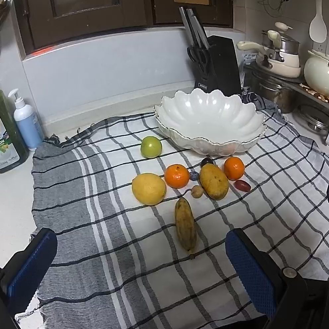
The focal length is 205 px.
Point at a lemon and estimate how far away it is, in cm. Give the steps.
Pixel: (148, 188)
Endpoints: (136, 176), (161, 201)
Size in the image = sqrt((161 - 136)**2 + (201 - 176)**2) = 35 px
Real size ~ 5.9 cm
Distance from the camera = focal length * real size / size in the image = 205 * 5.9 / 35 = 34.6 cm
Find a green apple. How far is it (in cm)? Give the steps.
Pixel: (151, 146)
Endpoints: (140, 147), (162, 147)
Size in the image = 162 - 140 = 22 px
Real size ~ 4.8 cm
Distance from the camera = focal length * real size / size in the image = 205 * 4.8 / 22 = 44.7 cm
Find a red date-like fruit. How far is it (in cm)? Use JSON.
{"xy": [242, 185], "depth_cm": 36.1}
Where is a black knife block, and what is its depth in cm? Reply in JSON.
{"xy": [216, 62], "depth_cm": 50.6}
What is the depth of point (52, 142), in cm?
49.8
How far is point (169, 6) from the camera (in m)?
0.516
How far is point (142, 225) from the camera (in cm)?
33.6
